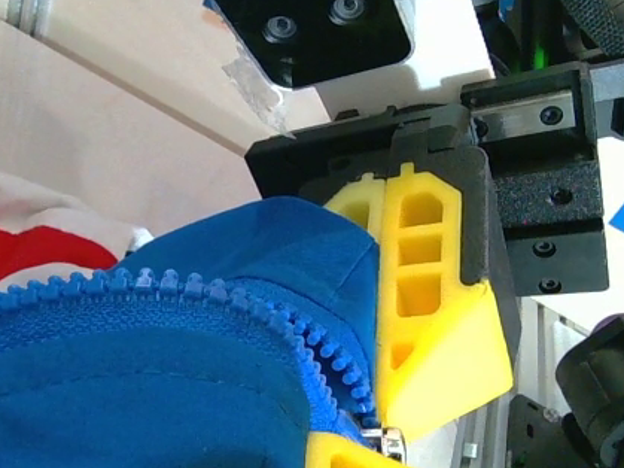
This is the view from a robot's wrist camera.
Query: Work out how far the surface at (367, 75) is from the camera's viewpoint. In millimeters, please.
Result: Approx. 182 millimeters
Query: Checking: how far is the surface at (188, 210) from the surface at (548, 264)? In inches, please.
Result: Approx. 17.1 inches
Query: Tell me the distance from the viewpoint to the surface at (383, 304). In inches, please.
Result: Approx. 5.3 inches
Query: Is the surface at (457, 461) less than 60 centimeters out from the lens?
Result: Yes
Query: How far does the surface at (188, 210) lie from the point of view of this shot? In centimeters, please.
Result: Approx. 57.0 centimeters
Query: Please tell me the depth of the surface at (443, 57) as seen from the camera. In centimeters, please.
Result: Approx. 17.3 centimeters
